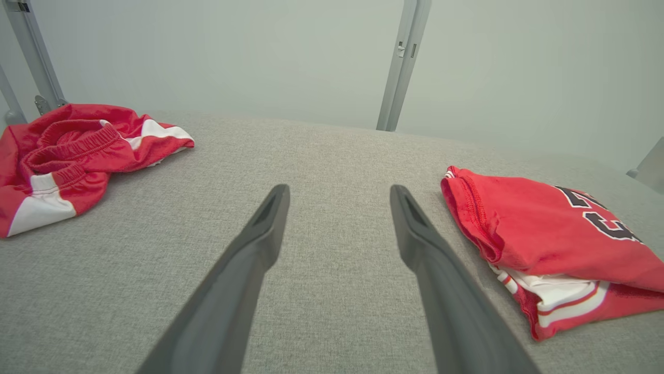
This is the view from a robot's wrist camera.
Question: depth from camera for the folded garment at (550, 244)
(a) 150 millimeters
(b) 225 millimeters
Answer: b

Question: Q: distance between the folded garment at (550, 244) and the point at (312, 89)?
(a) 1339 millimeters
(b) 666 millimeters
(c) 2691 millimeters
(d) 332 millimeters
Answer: b

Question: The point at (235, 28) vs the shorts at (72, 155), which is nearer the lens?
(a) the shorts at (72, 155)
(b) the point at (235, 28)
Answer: a

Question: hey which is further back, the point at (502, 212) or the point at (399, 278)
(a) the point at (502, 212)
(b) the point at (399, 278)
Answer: a

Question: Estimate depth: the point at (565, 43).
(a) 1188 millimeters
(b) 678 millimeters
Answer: b

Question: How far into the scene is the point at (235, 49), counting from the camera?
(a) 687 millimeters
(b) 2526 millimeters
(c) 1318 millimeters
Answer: a

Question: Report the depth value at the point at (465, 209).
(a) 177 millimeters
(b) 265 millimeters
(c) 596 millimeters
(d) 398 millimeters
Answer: b

